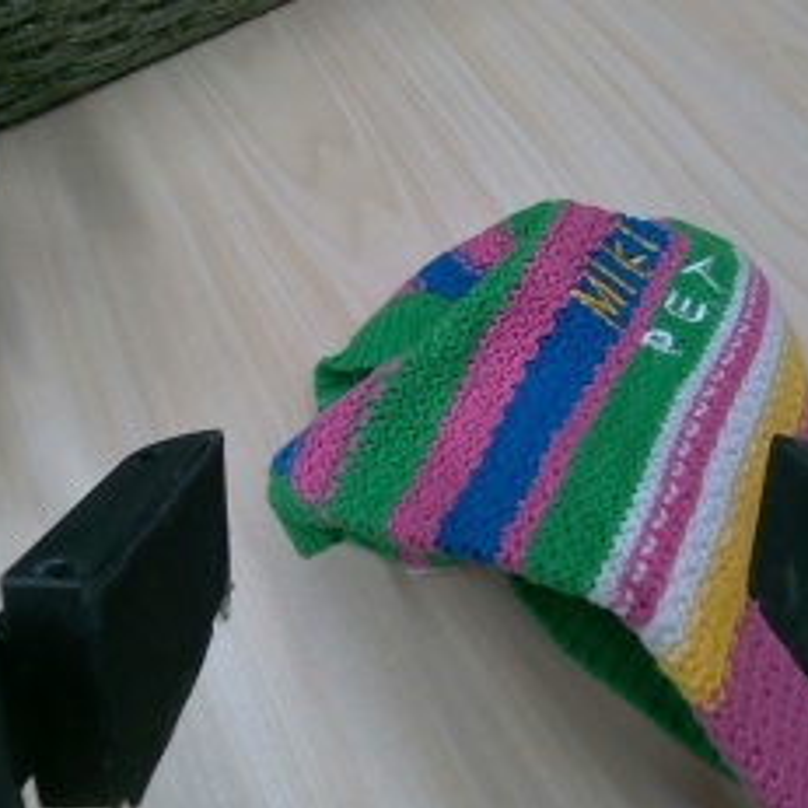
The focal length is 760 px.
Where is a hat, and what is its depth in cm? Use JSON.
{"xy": [561, 393], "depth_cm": 16.5}
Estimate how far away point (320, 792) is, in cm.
19.7
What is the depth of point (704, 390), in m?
0.16
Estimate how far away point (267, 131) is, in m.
0.30
